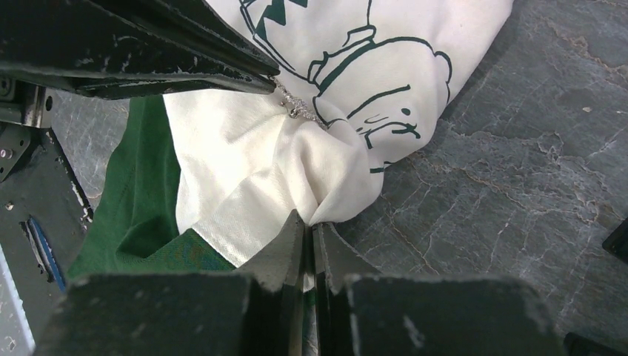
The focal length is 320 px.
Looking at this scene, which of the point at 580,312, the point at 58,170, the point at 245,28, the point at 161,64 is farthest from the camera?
the point at 58,170

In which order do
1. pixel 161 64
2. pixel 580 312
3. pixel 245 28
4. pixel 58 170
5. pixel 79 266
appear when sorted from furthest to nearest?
pixel 58 170, pixel 79 266, pixel 245 28, pixel 580 312, pixel 161 64

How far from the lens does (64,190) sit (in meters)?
0.299

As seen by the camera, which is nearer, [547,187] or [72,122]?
[547,187]

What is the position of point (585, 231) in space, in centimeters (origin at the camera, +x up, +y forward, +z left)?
(-2.5, 14.9, -12.8)

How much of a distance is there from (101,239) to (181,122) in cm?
14.7

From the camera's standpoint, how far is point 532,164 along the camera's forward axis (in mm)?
160

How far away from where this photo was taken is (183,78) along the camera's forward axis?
0.109 meters

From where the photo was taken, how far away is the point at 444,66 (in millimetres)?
165

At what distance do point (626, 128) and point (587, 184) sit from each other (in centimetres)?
3.0

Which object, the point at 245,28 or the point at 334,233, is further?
the point at 245,28

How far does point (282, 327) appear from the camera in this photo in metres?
0.054

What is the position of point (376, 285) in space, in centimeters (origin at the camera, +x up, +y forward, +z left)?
(-1.1, 3.3, -0.7)

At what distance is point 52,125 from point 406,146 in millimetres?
349

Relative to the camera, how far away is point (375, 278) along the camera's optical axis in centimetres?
3.4

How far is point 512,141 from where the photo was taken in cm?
16.4

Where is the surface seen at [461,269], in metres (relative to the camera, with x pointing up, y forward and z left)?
(-0.047, 0.167, -0.078)

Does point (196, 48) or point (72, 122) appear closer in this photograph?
point (196, 48)

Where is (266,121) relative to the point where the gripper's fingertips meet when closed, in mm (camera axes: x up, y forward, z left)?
(46, 13, 22)

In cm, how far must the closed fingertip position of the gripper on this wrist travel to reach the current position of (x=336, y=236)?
4.3

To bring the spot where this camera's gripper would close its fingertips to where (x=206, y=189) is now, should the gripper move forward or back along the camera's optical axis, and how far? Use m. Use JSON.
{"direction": "forward", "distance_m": 0.033}

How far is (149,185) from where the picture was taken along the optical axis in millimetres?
226

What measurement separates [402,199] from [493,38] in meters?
0.096

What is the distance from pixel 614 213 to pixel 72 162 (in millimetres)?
398

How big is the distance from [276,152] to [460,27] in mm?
114

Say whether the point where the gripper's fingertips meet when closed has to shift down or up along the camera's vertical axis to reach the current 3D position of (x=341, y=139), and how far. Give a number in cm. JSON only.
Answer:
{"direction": "up", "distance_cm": 3.2}

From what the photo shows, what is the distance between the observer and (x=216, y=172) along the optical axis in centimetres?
18.0
